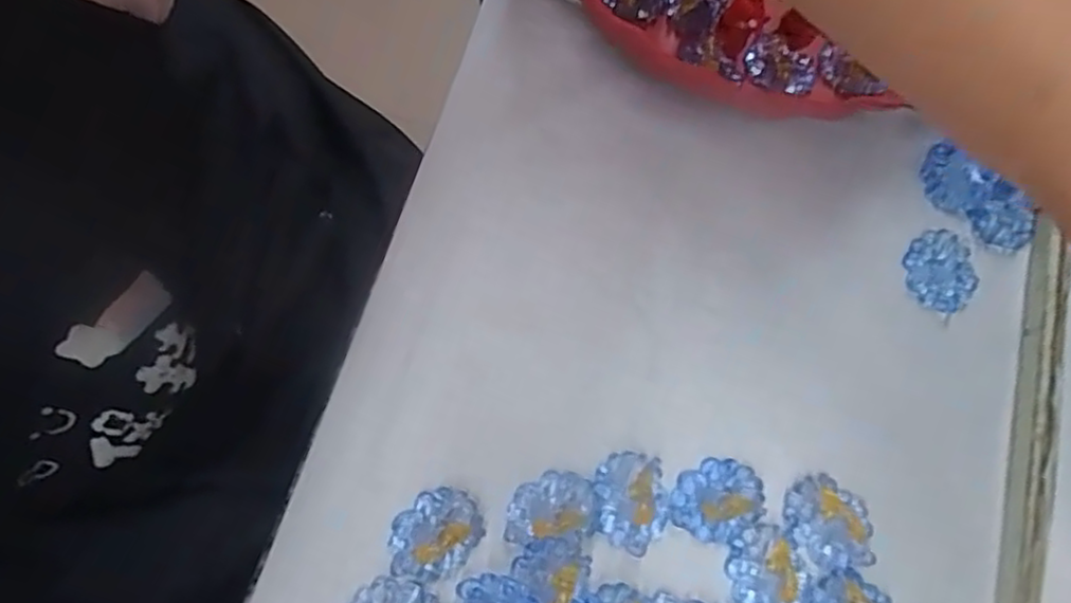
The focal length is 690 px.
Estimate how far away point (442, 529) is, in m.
0.265
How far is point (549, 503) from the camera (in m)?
0.266
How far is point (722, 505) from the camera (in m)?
0.267
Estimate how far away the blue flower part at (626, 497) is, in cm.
27.2
